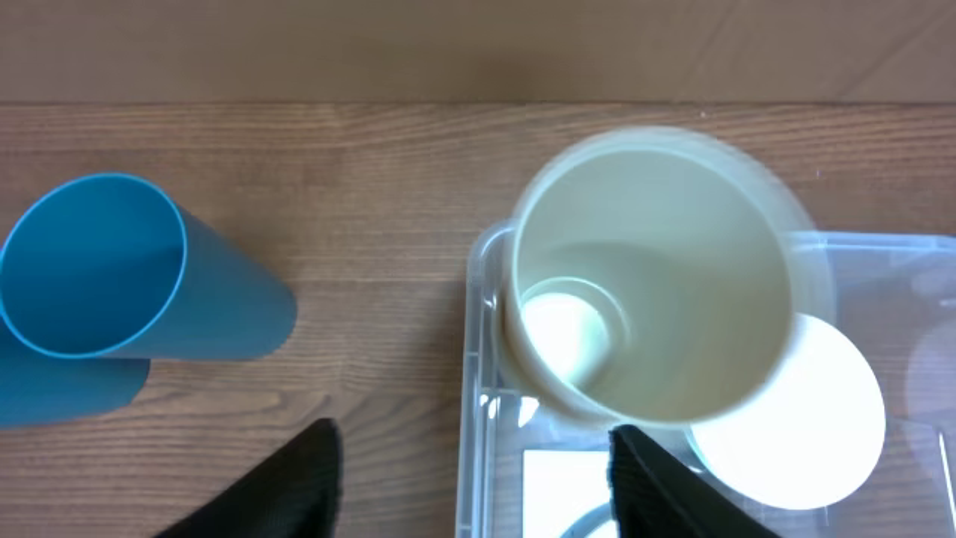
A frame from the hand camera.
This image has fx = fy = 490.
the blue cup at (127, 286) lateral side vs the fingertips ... left
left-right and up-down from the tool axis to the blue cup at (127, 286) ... 0.222 meters left, then 0.070 meters down
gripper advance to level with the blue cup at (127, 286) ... 0.196 meters
